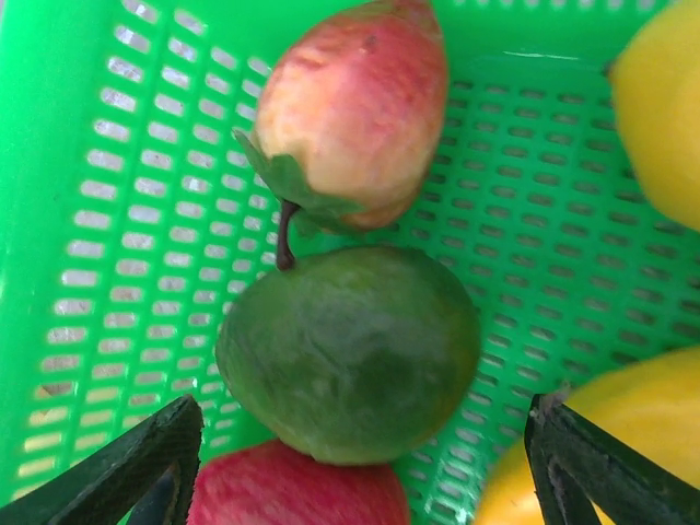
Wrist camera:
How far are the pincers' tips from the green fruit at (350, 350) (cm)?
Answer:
Roughly 1.6 centimeters.
